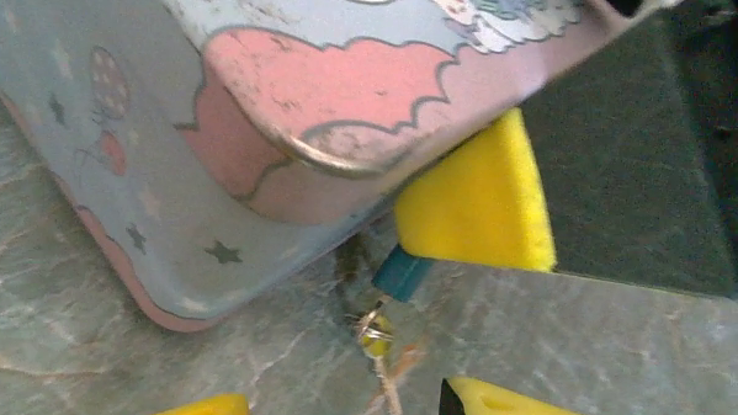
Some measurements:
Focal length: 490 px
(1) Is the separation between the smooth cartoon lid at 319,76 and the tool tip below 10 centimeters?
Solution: Yes
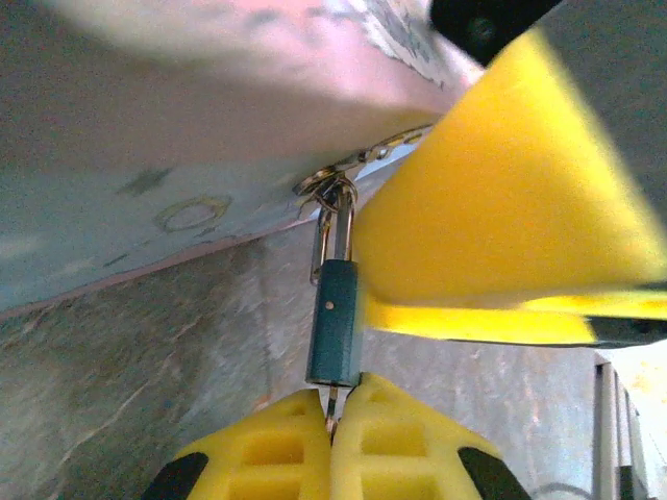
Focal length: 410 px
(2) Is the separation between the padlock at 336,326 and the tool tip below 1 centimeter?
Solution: No
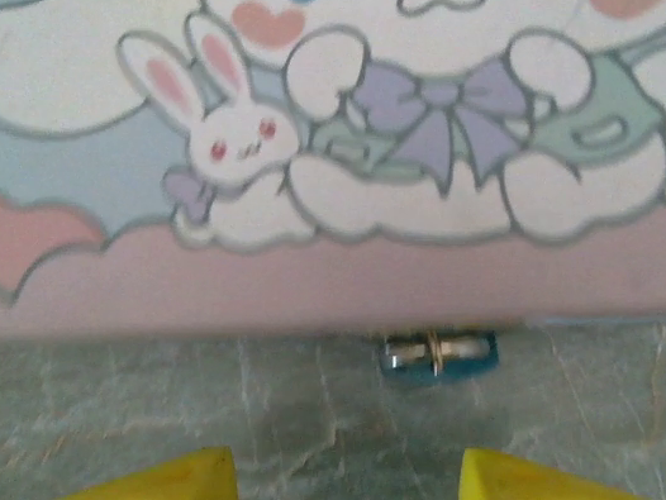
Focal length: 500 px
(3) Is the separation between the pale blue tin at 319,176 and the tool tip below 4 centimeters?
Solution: No
